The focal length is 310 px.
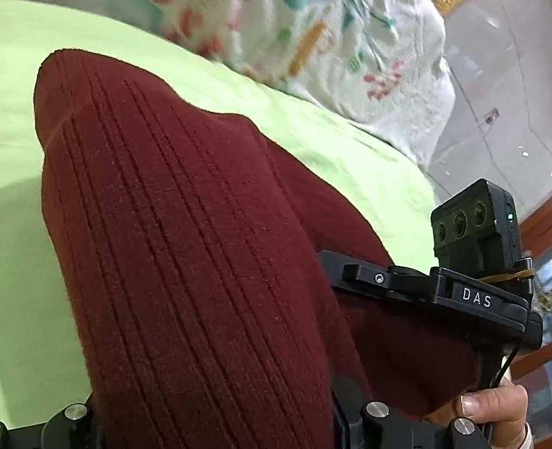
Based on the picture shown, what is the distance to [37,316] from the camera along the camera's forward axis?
12.5 centimetres

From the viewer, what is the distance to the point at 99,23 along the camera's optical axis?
28.6cm

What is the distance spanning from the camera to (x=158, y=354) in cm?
6.5

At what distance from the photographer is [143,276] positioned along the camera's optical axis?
0.238 ft

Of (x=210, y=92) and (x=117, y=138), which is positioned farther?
(x=210, y=92)

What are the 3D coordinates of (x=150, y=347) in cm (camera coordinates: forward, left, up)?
(6.6, 2.9, -2.9)

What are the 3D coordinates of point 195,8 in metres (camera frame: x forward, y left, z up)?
(0.350, 0.094, 0.303)

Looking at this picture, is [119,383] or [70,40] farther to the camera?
[70,40]

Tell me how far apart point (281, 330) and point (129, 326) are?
39mm

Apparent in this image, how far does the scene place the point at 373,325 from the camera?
0.490 feet

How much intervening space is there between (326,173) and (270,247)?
0.371m

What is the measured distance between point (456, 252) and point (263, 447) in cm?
20.7

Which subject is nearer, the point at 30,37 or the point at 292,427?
the point at 292,427

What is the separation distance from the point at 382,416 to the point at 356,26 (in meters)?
0.643

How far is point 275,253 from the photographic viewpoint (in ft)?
0.298

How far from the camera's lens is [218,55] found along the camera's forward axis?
423 mm

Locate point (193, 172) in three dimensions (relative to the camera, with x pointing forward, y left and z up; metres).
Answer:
(0.091, 0.024, 0.016)

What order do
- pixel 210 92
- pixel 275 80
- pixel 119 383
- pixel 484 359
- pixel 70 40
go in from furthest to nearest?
pixel 275 80
pixel 210 92
pixel 70 40
pixel 484 359
pixel 119 383

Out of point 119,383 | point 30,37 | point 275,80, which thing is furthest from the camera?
point 275,80

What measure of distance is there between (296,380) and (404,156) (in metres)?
0.967

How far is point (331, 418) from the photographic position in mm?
73

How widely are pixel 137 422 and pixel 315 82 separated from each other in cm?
60.1

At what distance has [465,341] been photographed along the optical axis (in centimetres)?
14.2
